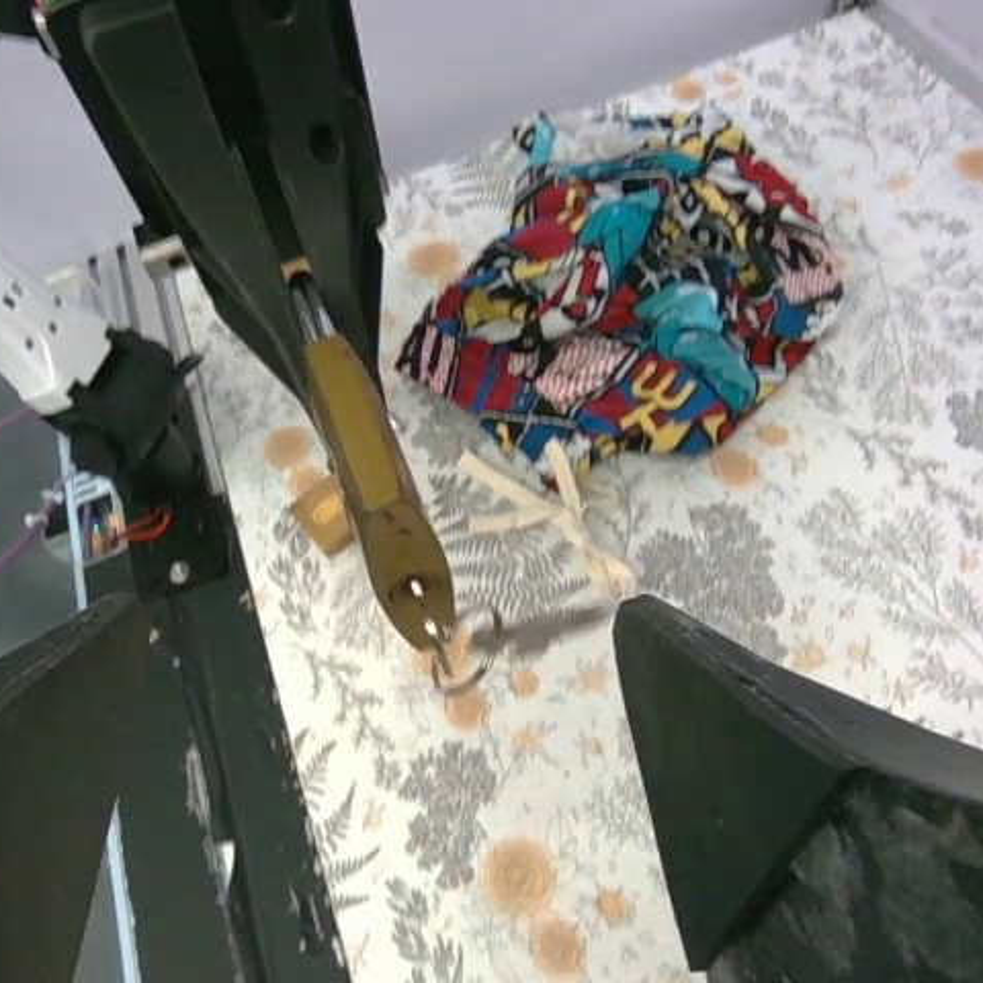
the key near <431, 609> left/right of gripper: right
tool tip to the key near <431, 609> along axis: 2.8 cm
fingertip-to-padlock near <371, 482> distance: 3.7 cm
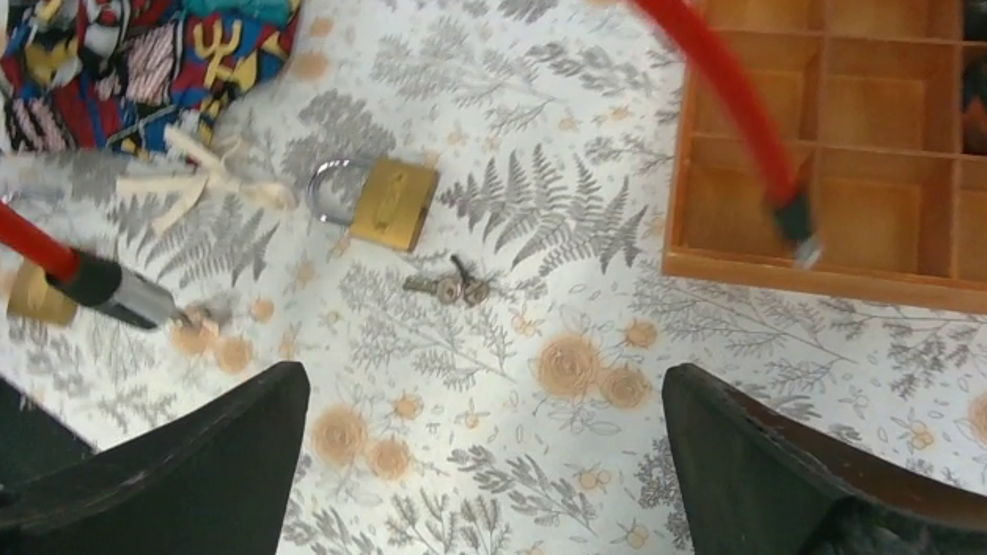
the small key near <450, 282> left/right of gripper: left
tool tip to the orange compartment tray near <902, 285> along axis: 18.7 cm
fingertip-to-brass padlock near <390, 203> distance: 37.9 cm
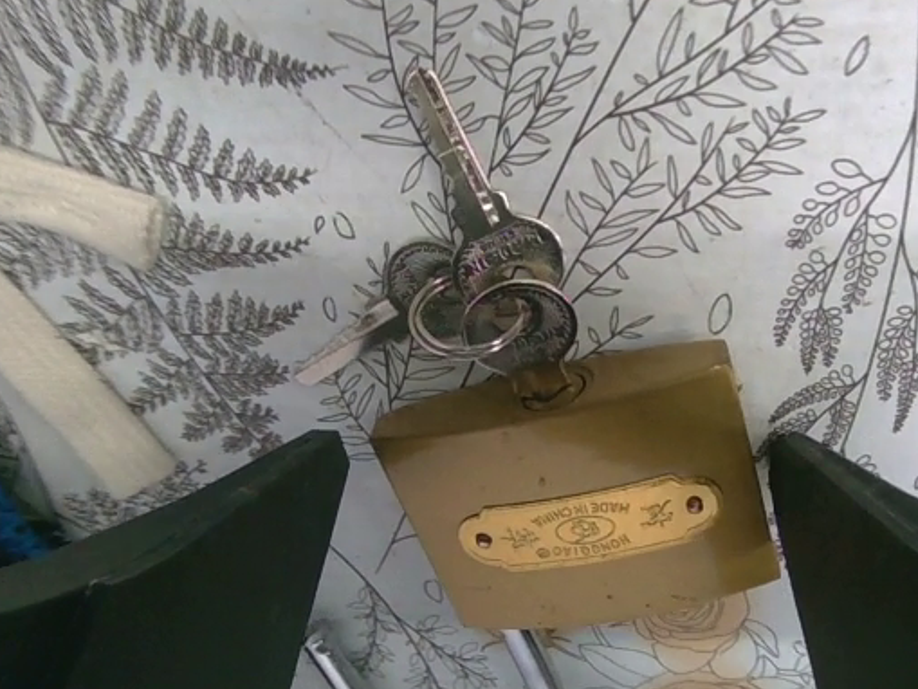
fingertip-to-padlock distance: 1.3 cm
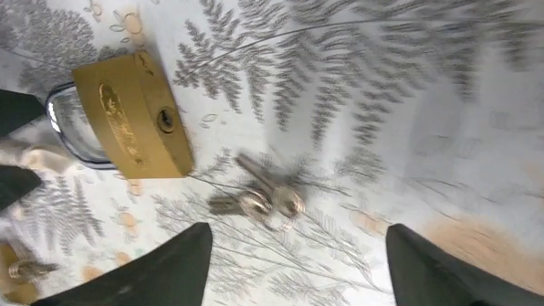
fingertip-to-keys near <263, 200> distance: 6.0 cm
